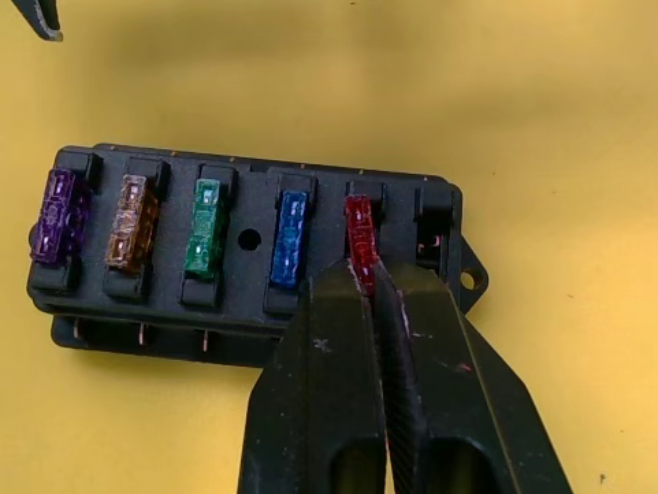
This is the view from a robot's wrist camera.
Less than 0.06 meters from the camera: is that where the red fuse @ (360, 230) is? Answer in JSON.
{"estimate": false}
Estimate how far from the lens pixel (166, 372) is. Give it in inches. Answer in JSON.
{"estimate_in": 5.0}
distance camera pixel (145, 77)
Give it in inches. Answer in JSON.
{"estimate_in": 5.7}
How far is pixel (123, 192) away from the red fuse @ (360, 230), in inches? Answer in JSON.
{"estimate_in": 2.0}
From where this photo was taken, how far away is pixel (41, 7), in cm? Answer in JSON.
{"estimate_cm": 10.4}
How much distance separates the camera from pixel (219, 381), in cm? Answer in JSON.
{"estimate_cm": 12.8}
